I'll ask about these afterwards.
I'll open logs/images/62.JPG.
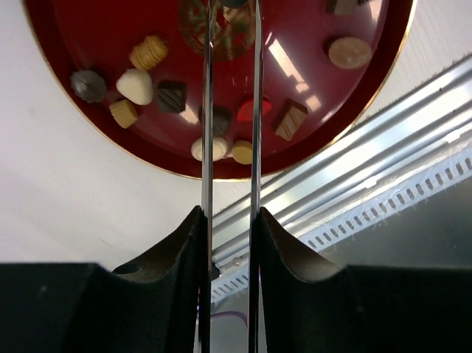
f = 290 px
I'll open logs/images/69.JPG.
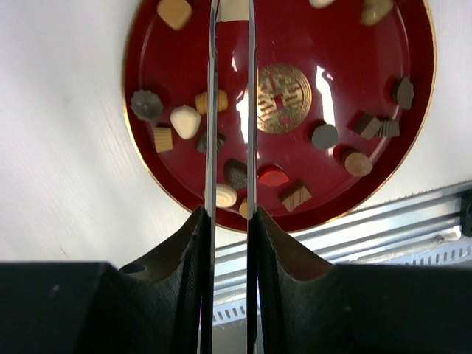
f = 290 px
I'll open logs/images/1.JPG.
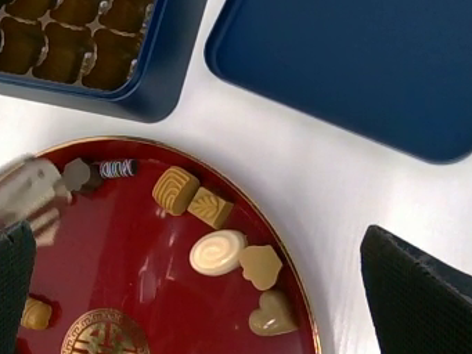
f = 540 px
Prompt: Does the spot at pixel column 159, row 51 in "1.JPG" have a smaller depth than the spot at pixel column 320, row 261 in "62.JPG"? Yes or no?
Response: No.

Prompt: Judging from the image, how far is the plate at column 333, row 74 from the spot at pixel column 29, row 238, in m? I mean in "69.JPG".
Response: 0.396

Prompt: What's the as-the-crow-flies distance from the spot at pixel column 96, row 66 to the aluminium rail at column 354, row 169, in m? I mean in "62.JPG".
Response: 0.282

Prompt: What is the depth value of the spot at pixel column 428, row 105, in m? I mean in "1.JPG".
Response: 0.328

